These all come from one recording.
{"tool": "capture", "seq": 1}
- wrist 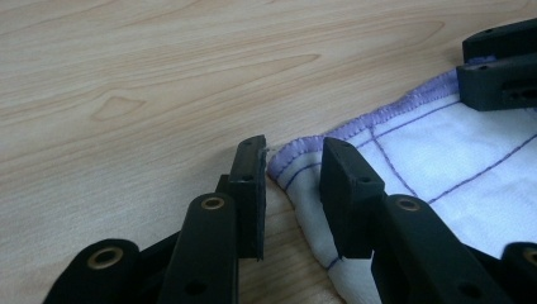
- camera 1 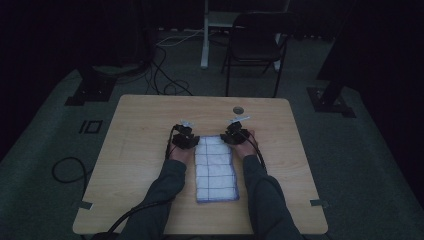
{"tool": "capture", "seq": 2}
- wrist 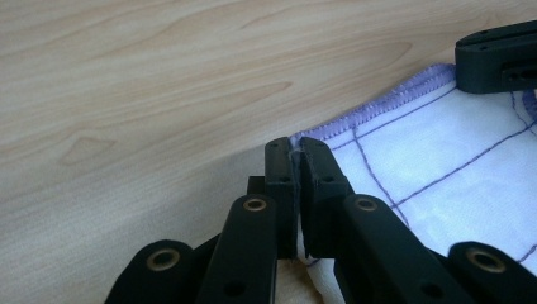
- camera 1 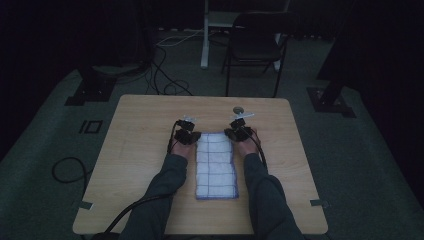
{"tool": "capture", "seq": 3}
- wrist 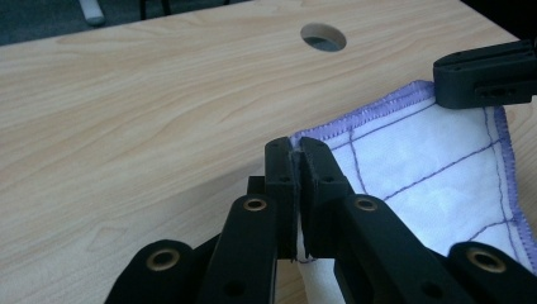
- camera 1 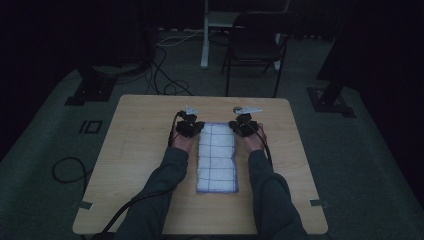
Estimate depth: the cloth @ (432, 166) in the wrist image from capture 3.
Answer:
around 0.145 metres
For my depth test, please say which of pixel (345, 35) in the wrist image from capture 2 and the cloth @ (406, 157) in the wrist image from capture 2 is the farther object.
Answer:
pixel (345, 35) in the wrist image from capture 2
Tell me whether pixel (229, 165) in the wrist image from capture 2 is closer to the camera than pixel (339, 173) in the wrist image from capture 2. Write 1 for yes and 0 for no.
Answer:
0
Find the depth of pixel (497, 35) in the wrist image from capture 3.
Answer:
around 0.342 metres
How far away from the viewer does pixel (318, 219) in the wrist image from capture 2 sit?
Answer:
around 0.077 metres
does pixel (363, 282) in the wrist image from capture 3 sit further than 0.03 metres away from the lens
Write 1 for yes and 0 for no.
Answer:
1
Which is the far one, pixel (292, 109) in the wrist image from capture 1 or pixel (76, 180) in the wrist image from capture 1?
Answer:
pixel (292, 109) in the wrist image from capture 1
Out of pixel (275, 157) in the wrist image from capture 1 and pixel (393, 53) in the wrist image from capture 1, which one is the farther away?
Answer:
pixel (393, 53) in the wrist image from capture 1
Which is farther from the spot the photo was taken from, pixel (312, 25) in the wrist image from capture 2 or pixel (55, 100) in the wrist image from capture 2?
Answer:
pixel (312, 25) in the wrist image from capture 2
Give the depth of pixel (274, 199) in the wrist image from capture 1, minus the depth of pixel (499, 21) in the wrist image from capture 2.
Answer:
-0.119 metres
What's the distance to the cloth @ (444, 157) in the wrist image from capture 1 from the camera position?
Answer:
around 0.110 metres
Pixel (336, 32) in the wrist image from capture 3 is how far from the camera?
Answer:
around 0.304 metres
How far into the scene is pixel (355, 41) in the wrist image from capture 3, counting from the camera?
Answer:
around 0.293 metres
